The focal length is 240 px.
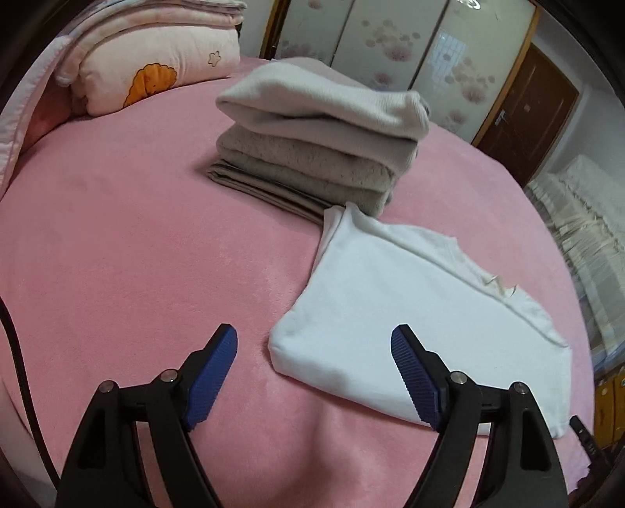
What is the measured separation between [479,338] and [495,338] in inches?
1.43

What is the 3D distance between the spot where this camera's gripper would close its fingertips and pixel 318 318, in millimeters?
57

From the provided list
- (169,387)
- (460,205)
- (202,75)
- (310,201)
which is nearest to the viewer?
(169,387)

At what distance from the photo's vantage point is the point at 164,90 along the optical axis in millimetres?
475

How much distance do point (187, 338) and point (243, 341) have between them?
4.3 cm

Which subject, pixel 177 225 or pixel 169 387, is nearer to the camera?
pixel 169 387

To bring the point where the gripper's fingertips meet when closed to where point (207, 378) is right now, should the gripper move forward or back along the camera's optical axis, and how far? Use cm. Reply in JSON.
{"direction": "back", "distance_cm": 5.3}

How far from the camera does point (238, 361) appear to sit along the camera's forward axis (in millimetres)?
155

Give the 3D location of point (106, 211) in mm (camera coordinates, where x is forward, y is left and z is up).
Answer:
(195, 232, 62)

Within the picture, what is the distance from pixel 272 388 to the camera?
0.492ft

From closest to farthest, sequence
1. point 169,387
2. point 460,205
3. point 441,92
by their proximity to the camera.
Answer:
point 169,387 → point 460,205 → point 441,92

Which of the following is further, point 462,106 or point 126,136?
point 462,106

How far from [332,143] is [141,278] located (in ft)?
0.724

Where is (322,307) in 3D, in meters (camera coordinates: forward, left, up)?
(0.194, -0.010, -0.034)

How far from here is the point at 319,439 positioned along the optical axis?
0.134 meters

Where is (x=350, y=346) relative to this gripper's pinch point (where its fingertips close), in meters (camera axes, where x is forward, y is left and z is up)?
(0.049, -0.032, -0.028)

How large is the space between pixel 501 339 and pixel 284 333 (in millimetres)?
265

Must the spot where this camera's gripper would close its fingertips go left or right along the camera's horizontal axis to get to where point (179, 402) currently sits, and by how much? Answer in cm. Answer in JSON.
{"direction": "left", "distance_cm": 4.3}

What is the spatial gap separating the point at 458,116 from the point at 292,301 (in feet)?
7.165

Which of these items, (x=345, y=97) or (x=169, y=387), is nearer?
(x=169, y=387)

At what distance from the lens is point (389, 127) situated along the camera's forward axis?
0.611 ft

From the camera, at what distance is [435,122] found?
1.580 m

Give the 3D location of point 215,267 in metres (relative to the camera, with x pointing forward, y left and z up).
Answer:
(0.198, 0.083, -0.001)

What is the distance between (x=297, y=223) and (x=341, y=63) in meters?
2.096

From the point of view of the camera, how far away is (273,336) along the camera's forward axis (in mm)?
164

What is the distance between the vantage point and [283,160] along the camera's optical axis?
0.255 m

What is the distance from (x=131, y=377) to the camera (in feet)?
0.392
